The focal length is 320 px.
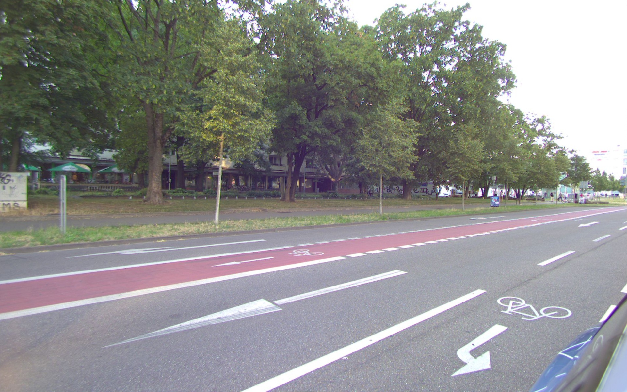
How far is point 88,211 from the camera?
45.5 ft

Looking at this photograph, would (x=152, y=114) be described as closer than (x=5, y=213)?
No

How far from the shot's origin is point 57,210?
525 inches

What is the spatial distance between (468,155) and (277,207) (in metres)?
16.1

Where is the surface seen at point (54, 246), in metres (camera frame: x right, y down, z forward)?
(-6.39, 1.31, 8.11)

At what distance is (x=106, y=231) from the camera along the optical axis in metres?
9.81

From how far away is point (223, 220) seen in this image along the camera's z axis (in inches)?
546

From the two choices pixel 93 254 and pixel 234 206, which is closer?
pixel 93 254

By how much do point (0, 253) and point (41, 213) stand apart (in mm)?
6403

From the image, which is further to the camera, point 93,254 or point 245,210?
point 245,210

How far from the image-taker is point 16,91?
10298mm

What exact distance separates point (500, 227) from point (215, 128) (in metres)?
12.8

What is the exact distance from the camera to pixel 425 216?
19.2 m

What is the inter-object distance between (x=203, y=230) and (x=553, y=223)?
16978 millimetres

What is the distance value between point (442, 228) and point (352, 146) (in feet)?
34.4

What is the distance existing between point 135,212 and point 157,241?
6.09m

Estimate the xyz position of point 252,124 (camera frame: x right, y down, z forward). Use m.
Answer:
(-2.04, -2.37, 11.74)

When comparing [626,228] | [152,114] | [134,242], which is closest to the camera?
[134,242]

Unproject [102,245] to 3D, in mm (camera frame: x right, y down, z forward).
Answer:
(-5592, 1375, 8757)

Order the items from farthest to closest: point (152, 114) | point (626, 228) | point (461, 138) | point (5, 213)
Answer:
point (461, 138) > point (152, 114) > point (626, 228) > point (5, 213)

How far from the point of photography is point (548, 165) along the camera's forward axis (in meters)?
37.3

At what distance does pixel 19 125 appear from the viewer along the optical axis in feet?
38.5

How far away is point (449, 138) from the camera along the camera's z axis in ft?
91.4
